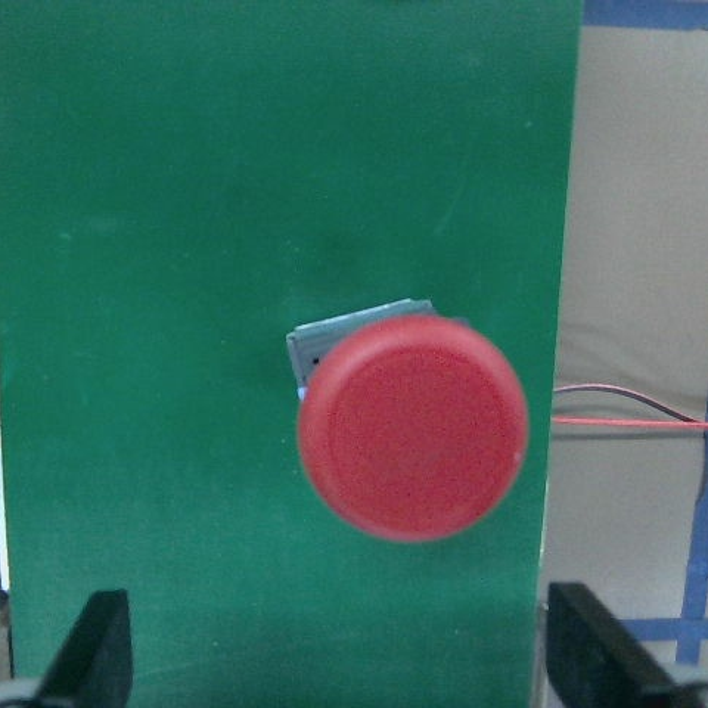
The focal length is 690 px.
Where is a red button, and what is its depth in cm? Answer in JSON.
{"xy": [415, 427], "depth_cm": 13.7}
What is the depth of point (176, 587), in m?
0.192
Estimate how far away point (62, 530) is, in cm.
18.7
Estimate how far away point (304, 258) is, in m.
0.178
